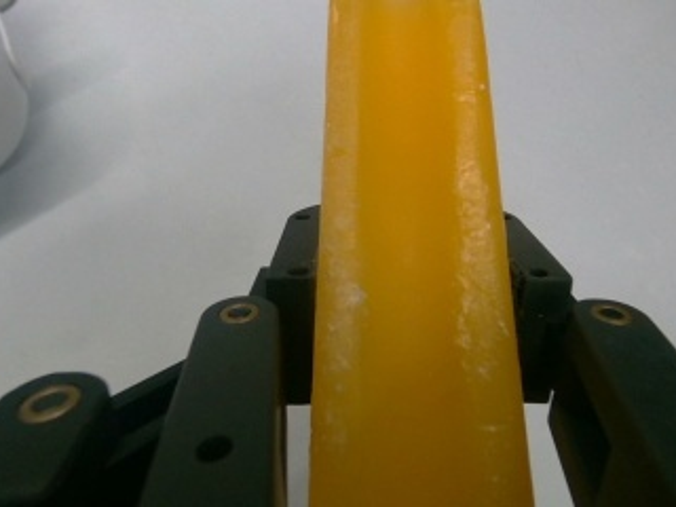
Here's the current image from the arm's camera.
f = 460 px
is the spot at (x=383, y=110) further away than 160 millimeters from cam
(yes/no)
No.
is the spot at (x=269, y=26) further away than 530 millimeters from cam
(yes/no)
No.
is the spot at (x=643, y=117) further away than 600 millimeters from cam
(yes/no)
No.
is the spot at (x=417, y=355) further away than 30 millimeters from cam
(yes/no)
Yes.
is the spot at (x=425, y=24) further away than 50 millimeters from cam
(yes/no)
Yes.
is the spot at (x=161, y=106) further away than 400 millimeters from cam
(yes/no)
No.
